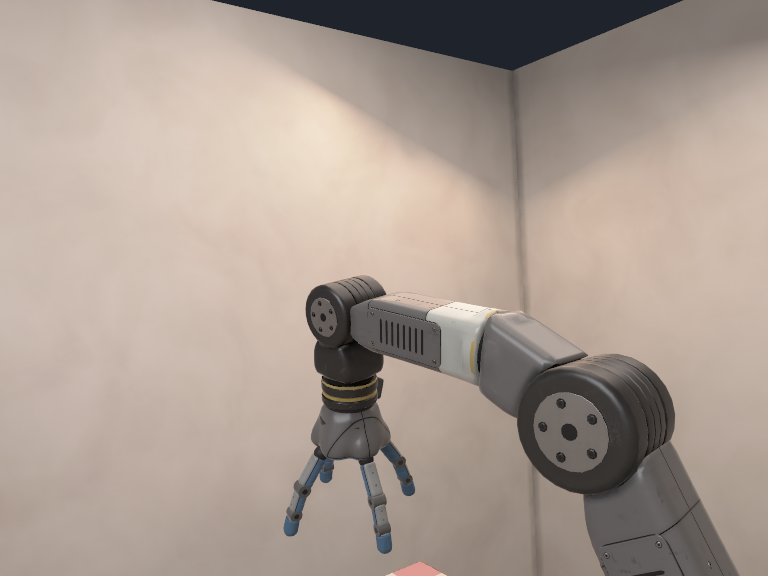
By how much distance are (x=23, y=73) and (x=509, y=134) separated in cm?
200.6

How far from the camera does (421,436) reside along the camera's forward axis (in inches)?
99.57

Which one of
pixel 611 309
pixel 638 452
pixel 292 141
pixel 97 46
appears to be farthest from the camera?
pixel 611 309

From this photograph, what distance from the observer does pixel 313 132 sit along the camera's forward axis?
2.256 meters

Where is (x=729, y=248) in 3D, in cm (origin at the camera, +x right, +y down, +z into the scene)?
(122.6, -14.0, 214.3)

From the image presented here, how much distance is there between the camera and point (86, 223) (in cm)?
179.5

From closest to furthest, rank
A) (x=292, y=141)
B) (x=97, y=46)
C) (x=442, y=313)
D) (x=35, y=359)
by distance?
(x=442, y=313) → (x=35, y=359) → (x=97, y=46) → (x=292, y=141)

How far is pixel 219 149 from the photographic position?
204.1 centimetres

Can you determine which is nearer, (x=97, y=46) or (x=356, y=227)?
(x=97, y=46)

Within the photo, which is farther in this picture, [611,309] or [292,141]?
[611,309]

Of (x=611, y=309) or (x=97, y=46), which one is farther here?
(x=611, y=309)

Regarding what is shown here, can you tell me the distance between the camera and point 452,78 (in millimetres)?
2675

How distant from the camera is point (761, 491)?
209.8 cm

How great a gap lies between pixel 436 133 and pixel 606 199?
0.770 metres

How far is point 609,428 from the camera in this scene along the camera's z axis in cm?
39.8

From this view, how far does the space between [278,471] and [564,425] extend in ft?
6.167

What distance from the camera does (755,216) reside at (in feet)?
6.788

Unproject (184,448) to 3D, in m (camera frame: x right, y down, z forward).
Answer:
(-0.645, 0.519, 1.951)

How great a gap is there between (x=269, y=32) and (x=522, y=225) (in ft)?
4.736

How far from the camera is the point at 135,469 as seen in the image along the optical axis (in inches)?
73.29

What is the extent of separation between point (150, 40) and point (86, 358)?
3.320 feet

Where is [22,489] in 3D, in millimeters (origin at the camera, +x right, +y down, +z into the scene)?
(-1009, 563, 1686)

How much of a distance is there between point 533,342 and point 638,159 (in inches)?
87.28
